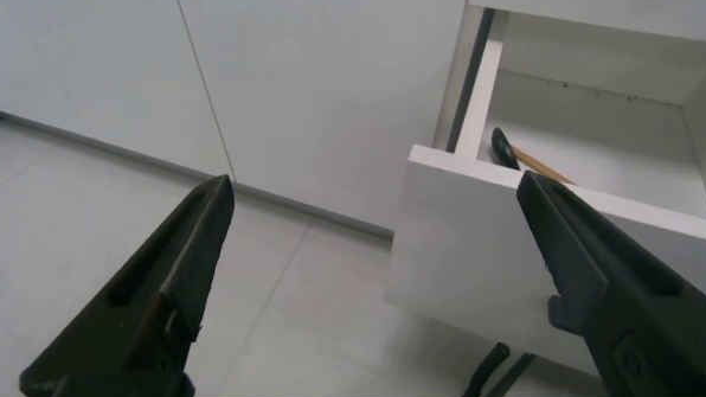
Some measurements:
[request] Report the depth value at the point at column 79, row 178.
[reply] About 98.9 cm.
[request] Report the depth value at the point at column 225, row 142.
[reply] About 76.6 cm.
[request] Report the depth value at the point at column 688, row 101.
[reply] About 57.3 cm.
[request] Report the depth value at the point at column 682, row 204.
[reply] About 49.2 cm.
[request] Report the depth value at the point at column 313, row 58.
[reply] About 55.1 cm.
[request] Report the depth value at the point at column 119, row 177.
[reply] About 99.5 cm.
